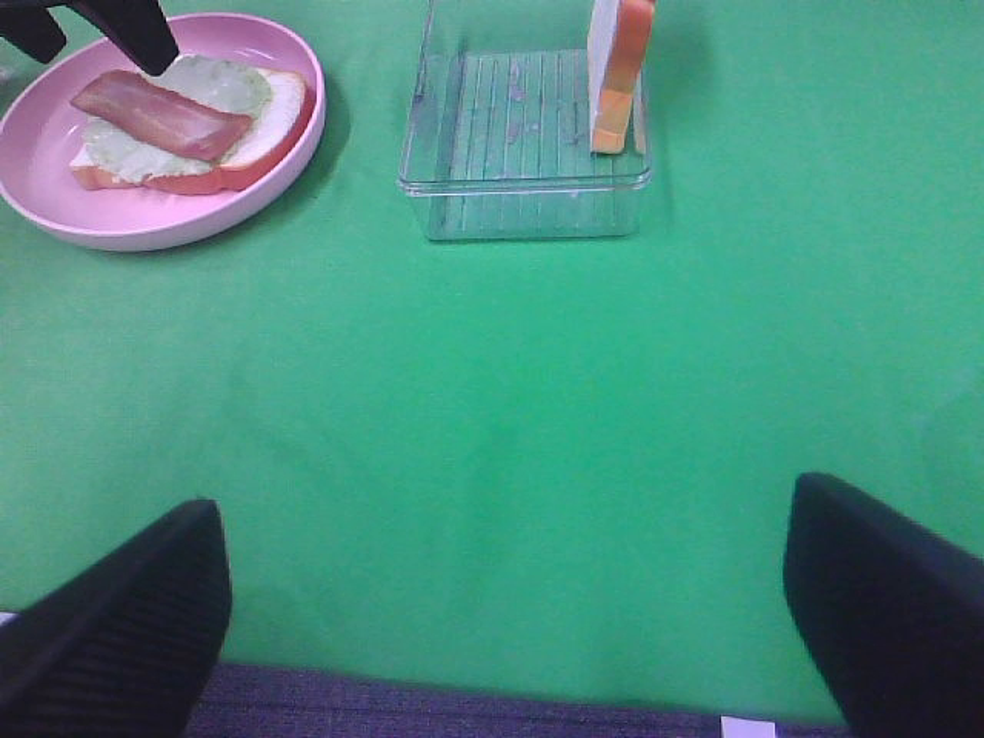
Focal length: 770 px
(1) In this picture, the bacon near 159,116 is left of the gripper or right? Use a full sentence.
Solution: The bacon near 159,116 lies to the gripper's left.
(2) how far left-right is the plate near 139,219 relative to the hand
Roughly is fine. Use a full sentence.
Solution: Centering the tool tip on the plate calls for a sideways translation of 201 mm to the left.
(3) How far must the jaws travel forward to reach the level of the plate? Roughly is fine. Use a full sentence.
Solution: The approach-axis offset between the TCP and the plate is 357 mm.
